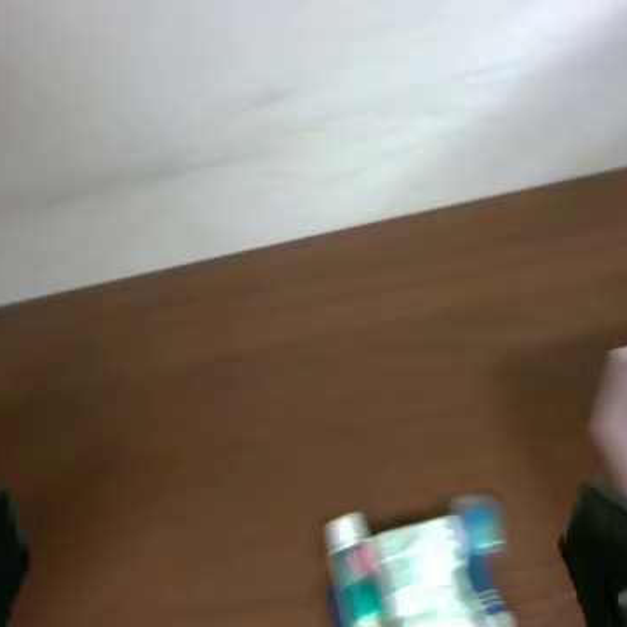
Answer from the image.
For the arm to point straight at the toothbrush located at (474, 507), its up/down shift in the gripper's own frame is 22.3 centimeters down.
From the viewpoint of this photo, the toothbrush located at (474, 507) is 39.6 centimeters away.
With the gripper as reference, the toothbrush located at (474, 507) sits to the right.
